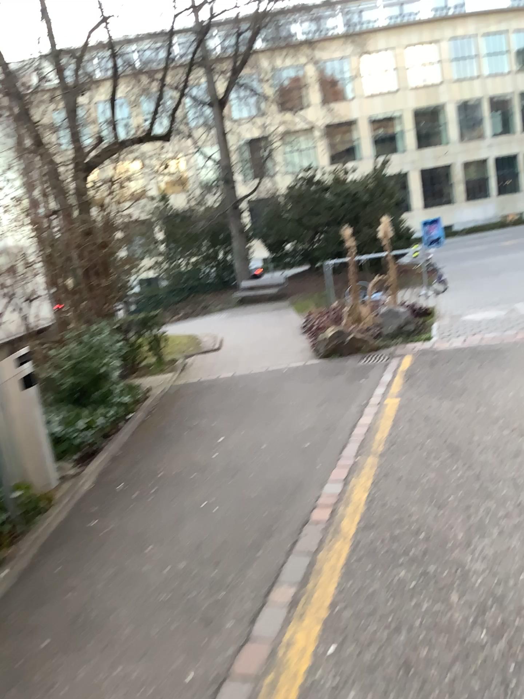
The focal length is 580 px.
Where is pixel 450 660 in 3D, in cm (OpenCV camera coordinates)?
(66, 111, 202)

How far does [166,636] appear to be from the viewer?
242 centimetres

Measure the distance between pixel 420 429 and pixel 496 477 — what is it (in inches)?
42.7

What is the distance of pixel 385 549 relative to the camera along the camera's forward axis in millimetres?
2848

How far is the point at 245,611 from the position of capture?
8.30 feet

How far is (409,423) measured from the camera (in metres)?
4.65

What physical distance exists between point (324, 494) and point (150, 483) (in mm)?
1385

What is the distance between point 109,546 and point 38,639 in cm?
82

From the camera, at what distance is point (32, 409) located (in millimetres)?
4191

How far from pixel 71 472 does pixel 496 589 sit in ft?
10.5

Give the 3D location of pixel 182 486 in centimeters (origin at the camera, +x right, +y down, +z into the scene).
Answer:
(-55, 102, 411)

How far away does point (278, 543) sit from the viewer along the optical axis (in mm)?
3088

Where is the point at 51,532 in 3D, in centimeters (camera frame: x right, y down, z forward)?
(-130, 119, 360)

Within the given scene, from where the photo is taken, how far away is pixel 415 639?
2.16 metres

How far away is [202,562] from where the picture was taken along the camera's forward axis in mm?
2998

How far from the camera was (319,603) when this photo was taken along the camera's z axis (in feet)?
8.18
